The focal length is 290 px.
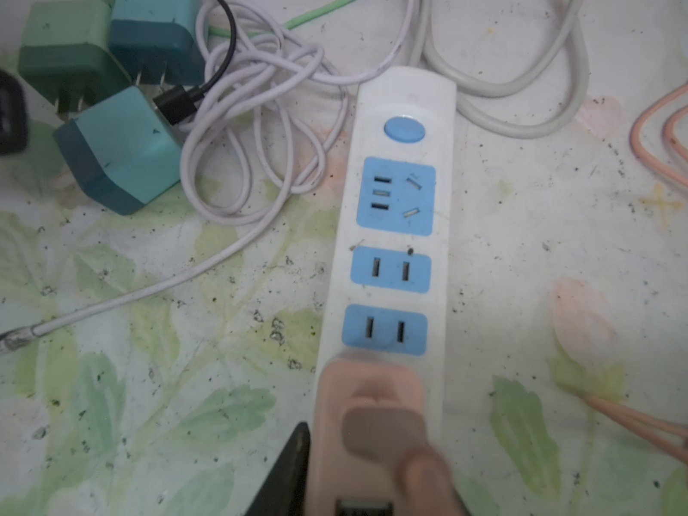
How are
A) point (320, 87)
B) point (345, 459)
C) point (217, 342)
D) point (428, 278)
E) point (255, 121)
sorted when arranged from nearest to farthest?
point (345, 459) < point (428, 278) < point (217, 342) < point (255, 121) < point (320, 87)

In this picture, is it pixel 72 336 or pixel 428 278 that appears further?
pixel 72 336

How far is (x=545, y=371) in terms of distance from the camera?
0.138 metres

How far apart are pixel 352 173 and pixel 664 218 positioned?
0.186 metres

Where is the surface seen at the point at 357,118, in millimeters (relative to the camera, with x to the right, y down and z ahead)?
(7, -64, 147)

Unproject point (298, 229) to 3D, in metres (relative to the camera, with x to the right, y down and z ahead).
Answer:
(-0.024, -0.014, 0.159)

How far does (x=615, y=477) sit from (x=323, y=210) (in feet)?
0.613

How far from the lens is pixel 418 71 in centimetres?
15.3

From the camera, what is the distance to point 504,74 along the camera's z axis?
0.631 feet

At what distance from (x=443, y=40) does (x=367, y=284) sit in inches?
7.01

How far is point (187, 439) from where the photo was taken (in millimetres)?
130

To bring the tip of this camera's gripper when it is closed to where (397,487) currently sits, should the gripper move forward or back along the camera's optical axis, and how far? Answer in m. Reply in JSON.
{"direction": "back", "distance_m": 0.030}

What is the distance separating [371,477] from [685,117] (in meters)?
0.281

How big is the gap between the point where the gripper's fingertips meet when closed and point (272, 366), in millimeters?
60

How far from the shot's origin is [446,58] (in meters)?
0.195

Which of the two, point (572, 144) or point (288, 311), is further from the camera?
point (572, 144)

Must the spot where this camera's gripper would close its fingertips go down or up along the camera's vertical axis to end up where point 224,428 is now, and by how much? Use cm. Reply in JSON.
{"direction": "down", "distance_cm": 1.8}

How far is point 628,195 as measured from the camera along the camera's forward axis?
0.546 ft

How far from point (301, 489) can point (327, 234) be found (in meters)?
0.110

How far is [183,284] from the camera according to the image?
0.493 feet

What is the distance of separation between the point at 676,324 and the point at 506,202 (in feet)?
0.348

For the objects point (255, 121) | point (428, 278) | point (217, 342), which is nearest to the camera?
point (428, 278)

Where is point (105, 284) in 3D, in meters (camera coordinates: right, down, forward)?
(-0.119, 0.013, 0.150)

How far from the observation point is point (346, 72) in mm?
191

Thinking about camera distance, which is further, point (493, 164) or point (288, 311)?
point (493, 164)

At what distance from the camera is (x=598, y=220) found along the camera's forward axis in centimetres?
16.2

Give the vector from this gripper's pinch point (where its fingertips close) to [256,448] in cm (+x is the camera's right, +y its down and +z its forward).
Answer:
(-4.2, 2.5, 3.7)
